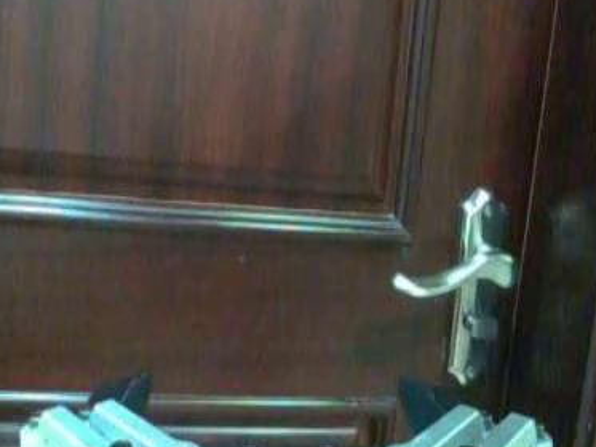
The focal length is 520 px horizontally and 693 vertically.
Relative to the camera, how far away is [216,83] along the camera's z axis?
1.428 feet

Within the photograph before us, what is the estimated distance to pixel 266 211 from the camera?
0.46 meters

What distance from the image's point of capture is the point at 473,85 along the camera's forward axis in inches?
18.94

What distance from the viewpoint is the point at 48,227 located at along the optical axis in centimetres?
42.2

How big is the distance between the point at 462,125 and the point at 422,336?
152 mm

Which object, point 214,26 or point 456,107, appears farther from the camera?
point 456,107

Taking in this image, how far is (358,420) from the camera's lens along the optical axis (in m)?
0.51

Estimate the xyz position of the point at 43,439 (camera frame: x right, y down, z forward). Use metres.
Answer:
(-0.073, 0.047, 0.143)

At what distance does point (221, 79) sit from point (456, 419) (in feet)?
1.11

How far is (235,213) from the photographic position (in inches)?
17.88

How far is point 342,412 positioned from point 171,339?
172 millimetres

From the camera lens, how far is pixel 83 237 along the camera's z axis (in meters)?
0.43

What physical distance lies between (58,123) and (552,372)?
0.45m

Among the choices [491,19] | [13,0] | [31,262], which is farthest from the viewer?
[491,19]

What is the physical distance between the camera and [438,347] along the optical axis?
20.18 inches

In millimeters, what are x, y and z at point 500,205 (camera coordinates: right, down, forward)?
(185, -13, 498)

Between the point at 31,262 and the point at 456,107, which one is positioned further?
the point at 456,107

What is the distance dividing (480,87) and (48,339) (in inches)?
16.55

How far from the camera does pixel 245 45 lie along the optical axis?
0.44m

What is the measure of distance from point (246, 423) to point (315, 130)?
8.45 inches

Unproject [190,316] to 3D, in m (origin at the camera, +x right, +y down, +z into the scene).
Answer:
(-0.098, 0.063, 0.459)

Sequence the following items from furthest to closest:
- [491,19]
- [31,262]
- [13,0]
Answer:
[491,19], [31,262], [13,0]
